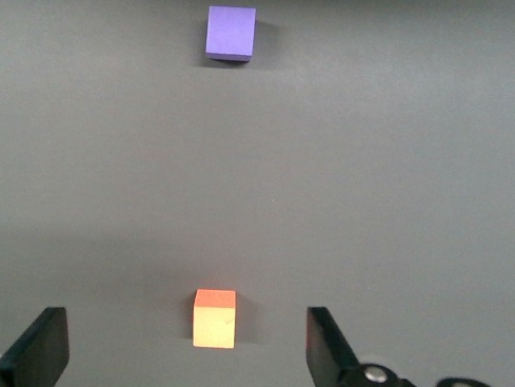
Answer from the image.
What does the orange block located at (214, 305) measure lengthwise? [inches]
It's about 3.2 inches long.
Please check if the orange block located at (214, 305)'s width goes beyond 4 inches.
no
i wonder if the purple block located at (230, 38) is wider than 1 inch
yes
